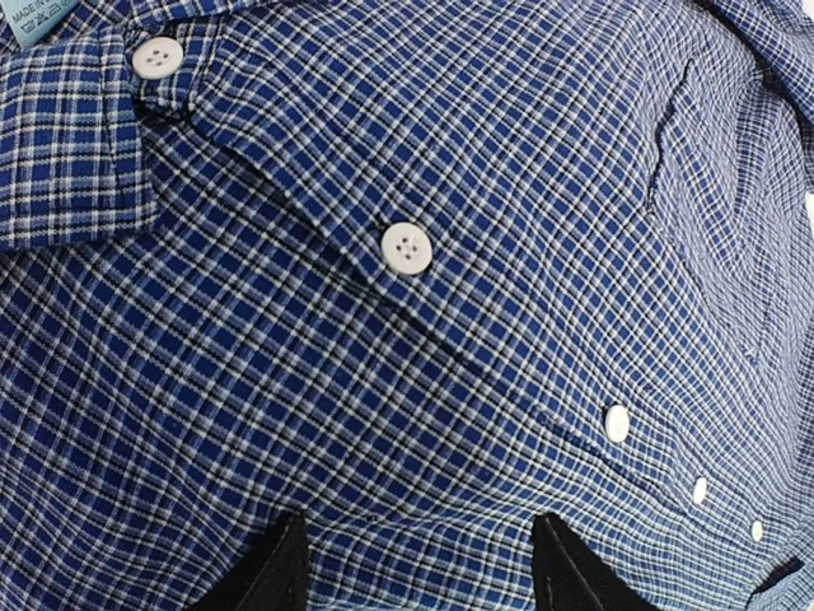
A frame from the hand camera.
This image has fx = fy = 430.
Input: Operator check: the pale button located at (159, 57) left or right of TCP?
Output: Going by the photo, left.
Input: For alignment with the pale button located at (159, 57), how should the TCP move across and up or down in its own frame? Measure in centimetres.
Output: You'd move 5 cm left and 11 cm up.
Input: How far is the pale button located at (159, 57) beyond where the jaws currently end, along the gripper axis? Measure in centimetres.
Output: I'd say 2 cm.
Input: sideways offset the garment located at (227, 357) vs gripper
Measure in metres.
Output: Best guess: 0.04 m left.
